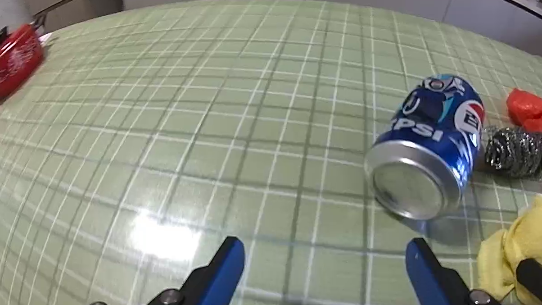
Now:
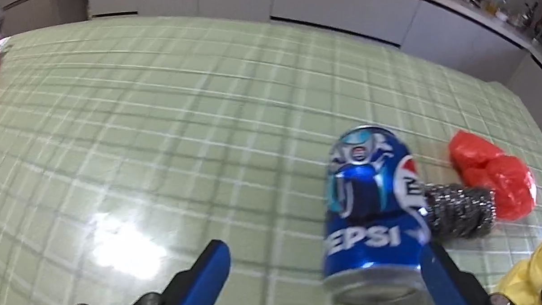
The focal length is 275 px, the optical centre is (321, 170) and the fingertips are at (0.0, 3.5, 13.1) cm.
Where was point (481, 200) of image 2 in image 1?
out of view
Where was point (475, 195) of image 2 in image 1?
[537, 137]
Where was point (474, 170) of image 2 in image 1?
[531, 120]
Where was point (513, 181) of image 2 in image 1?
out of view
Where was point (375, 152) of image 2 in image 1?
[449, 87]
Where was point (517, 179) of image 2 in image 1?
out of view
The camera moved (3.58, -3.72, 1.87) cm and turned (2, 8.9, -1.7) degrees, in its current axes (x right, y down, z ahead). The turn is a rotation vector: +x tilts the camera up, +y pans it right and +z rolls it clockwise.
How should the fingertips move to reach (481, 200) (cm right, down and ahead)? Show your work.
Match in image 1: out of view, so can't triangulate
Depth ≈ 19.0 cm
Right of the camera ≈ 12.7 cm
Down from the camera ≈ 2.4 cm
Offset = (right, down, depth) - fingertips = (12.7, 2.4, 19.0) - (0.0, 3.5, 13.1) = (12.7, -1.1, 5.9) cm
Is that point where the fingertips would close? no
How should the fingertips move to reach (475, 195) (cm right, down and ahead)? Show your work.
Match in image 1: (537, 137)
Lens distortion: too large to triangulate
Depth ≈ 19.0 cm
Right of the camera ≈ 12.0 cm
Down from the camera ≈ 1.9 cm
Offset = (right, down, depth) - fingertips = (12.0, 1.9, 19.0) - (0.0, 3.5, 13.1) = (12.0, -1.6, 5.9) cm
Is that point where the fingertips would close? no
